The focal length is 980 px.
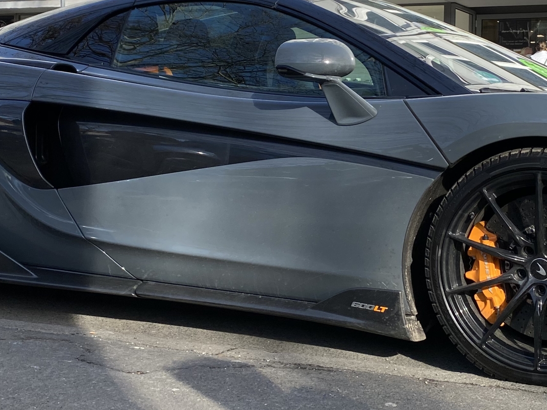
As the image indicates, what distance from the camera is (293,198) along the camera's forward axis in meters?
3.04

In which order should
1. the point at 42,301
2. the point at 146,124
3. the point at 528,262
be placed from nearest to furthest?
the point at 528,262 → the point at 146,124 → the point at 42,301

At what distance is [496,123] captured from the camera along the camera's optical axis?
110 inches

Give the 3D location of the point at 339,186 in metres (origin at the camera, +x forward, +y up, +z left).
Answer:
(2.97, 0.06, -0.20)

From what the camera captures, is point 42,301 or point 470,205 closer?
point 470,205

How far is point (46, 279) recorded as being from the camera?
3534 mm

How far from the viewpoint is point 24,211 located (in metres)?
3.53

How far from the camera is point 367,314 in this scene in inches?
117

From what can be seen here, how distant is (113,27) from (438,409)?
72.3 inches

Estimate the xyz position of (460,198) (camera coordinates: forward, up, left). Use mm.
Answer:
(2812, 18, -541)

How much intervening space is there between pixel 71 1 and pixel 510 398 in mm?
15510

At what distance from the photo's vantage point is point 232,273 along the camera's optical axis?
3153 millimetres

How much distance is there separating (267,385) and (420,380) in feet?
1.49

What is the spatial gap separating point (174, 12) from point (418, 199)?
1.19 metres

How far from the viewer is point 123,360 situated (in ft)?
10.4

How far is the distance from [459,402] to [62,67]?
185 cm

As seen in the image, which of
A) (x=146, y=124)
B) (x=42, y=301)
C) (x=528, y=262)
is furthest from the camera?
(x=42, y=301)

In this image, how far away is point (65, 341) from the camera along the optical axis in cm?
340

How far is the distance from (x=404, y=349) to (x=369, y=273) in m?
0.47

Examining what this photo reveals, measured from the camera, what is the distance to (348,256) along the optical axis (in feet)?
9.74

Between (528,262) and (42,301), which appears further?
(42,301)

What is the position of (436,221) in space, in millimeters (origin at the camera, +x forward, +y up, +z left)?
(2860, -49, -479)
